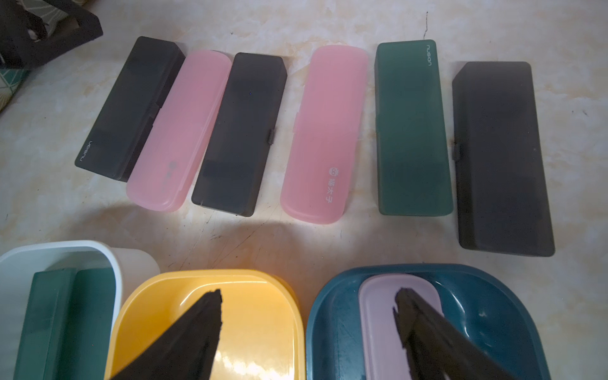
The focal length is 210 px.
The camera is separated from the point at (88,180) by 31.2 centimeters.
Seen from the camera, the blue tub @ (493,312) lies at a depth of 18.0 centimeters.
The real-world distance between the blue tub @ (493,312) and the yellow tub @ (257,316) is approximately 22.0 centimeters.
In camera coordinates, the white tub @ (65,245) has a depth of 21.0 centimeters.
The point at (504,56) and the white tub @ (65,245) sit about 54.5 centimeters from each other.
